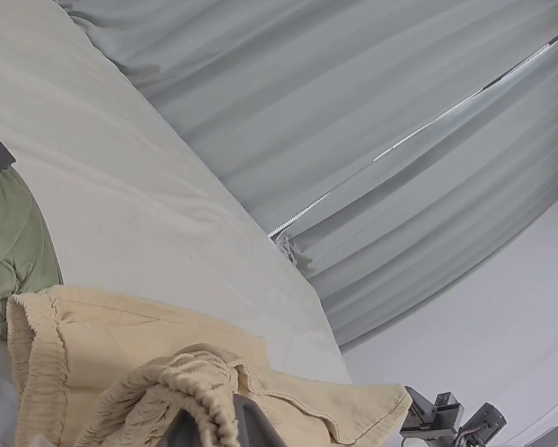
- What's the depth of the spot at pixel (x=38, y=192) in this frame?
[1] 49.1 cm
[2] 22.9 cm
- [2] 22.9 cm
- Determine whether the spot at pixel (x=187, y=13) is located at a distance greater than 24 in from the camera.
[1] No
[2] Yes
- [2] Yes
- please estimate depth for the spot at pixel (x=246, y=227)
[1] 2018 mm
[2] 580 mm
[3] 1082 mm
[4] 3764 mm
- [3] 1082 mm
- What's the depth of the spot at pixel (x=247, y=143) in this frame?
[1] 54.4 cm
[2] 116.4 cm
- [2] 116.4 cm
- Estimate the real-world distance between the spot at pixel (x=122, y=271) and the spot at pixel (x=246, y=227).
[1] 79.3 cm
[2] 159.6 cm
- [1] 79.3 cm
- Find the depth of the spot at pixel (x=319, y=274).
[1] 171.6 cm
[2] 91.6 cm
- [1] 171.6 cm
